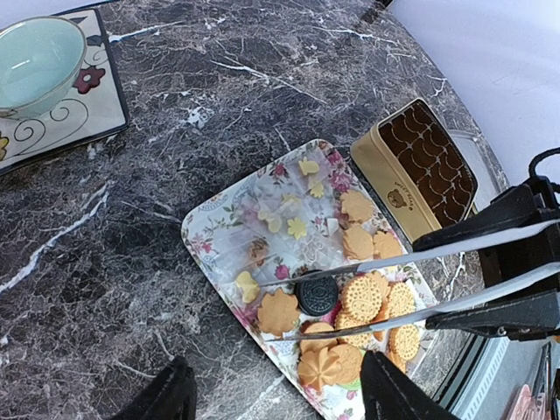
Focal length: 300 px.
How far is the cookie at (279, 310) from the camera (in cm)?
27.2
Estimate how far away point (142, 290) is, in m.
0.231
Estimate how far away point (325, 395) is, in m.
0.259
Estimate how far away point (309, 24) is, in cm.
46.7
